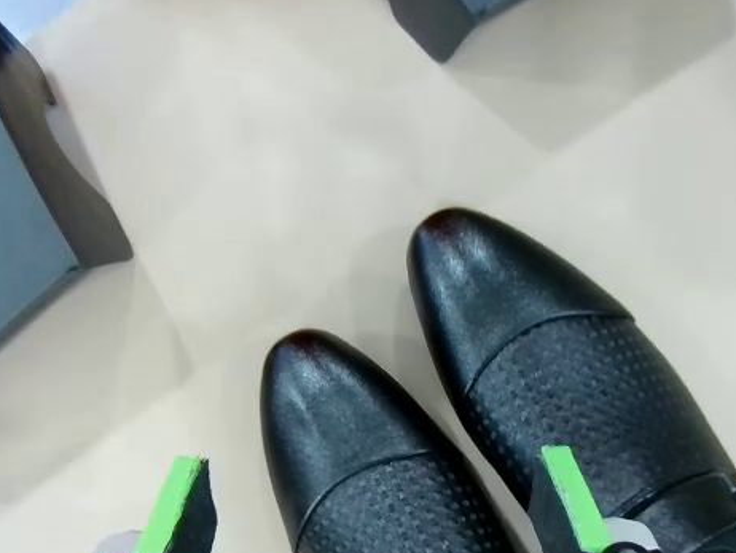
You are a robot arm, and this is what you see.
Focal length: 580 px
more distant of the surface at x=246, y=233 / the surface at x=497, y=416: the surface at x=246, y=233
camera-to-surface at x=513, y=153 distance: 10.5 inches
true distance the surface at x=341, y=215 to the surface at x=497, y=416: 4.7 inches
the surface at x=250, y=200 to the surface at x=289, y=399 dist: 4.1 inches
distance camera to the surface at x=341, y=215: 10.6 inches
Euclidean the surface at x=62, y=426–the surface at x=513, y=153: 10.5 inches
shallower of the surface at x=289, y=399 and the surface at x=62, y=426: the surface at x=289, y=399
